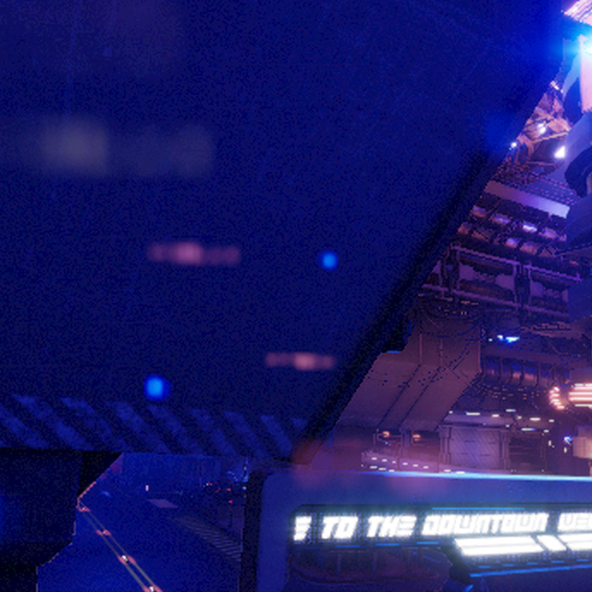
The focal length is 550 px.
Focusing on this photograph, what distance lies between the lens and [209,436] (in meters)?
6.00

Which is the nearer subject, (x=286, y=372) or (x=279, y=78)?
(x=279, y=78)

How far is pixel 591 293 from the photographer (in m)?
19.5

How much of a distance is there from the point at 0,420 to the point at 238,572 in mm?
25516

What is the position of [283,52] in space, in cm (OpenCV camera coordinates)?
(-11, -168, 388)

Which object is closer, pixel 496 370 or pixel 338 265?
pixel 338 265

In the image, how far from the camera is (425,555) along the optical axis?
3448 centimetres

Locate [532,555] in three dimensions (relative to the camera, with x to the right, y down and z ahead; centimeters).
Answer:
(244, 271, 585)

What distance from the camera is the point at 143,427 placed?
18.4 ft

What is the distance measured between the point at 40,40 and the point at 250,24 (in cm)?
134

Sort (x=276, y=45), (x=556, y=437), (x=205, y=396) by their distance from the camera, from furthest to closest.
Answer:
(x=556, y=437), (x=205, y=396), (x=276, y=45)

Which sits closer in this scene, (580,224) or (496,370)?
(580,224)

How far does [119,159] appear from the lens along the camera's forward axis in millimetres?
3922

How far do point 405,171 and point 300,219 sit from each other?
0.98 m

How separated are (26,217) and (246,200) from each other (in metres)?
1.68

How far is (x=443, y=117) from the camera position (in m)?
4.61

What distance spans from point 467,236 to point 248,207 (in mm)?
25428

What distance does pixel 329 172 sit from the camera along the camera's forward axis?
4.56 meters

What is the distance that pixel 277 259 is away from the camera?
489cm

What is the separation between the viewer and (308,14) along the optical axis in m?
3.80

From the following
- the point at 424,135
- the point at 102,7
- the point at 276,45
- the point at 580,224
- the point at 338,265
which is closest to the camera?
the point at 102,7

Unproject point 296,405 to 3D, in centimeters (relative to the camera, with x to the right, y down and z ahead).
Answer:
(-1, 124, 616)

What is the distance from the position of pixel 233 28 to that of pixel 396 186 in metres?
1.92
